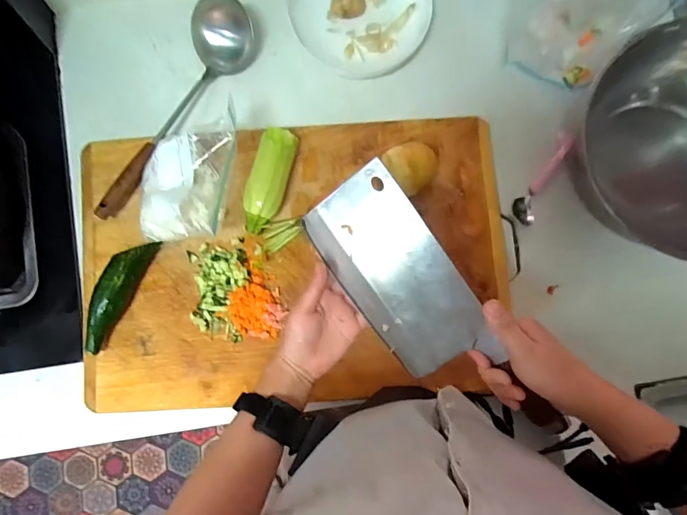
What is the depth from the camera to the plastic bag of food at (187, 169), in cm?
48.8
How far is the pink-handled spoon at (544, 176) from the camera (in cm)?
54.5
